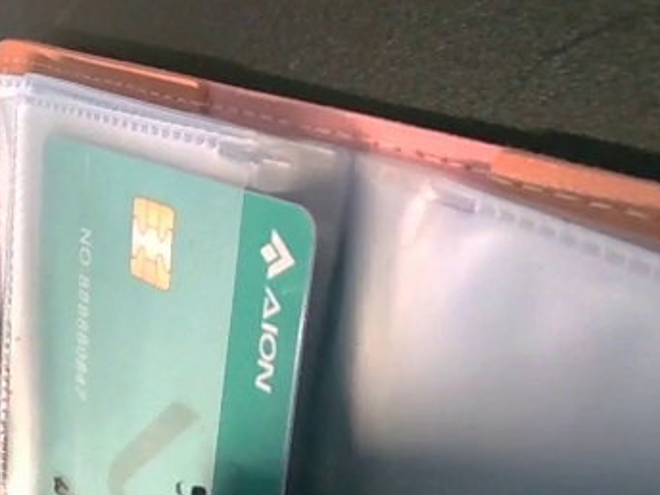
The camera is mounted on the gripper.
(1) From the camera, how far is pixel (432, 183)? I need it in cm. Roughly is fine. Digits only.
Solution: 8
(2) Could you work out the distance between pixel (574, 405) and pixel (75, 123)? I need it in cm. Roughly is fine. Digits only.
Solution: 7
(3) Camera distance of pixel (653, 91)? I need it in cm. Roughly is fine. Digits only.
Solution: 7
